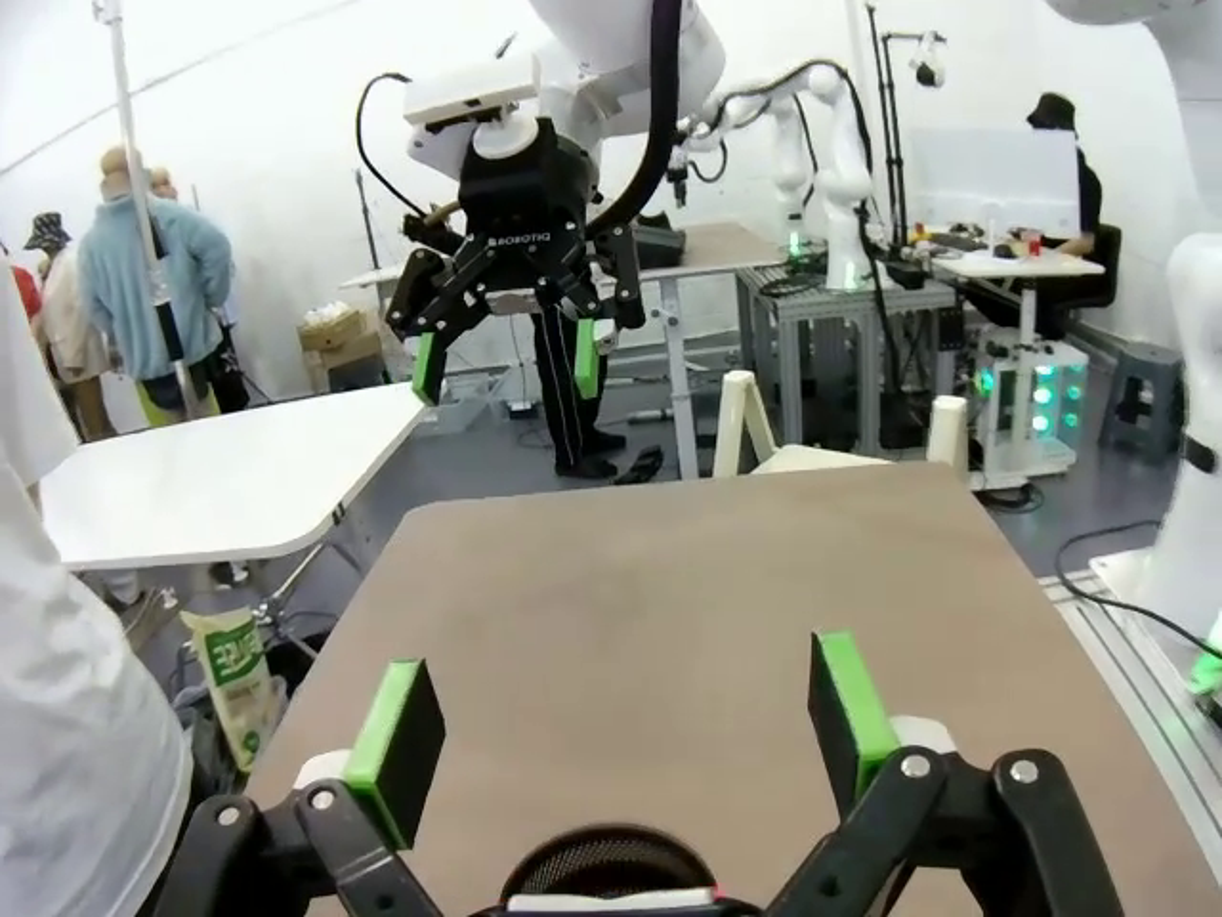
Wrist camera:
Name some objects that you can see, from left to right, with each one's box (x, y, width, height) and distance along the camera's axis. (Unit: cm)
- white folding table: [40, 384, 386, 187], 90.7 cm
- green and white bag: [181, 609, 103, 163], 152.6 cm
- cardboard box: [298, 311, 69, 41], 349.9 cm
- cardboard box: [304, 331, 80, 63], 365.7 cm
- white folding table: [340, 222, 441, 258], 236.3 cm
- wooden chair: [712, 371, 256, 110], 120.2 cm
- metal frame table: [739, 267, 216, 188], 211.5 cm
- white monitor: [905, 128, 176, 111], 205.2 cm
- white folding table: [932, 250, 174, 218], 198.0 cm
- gray stool: [1100, 344, 82, 116], 244.7 cm

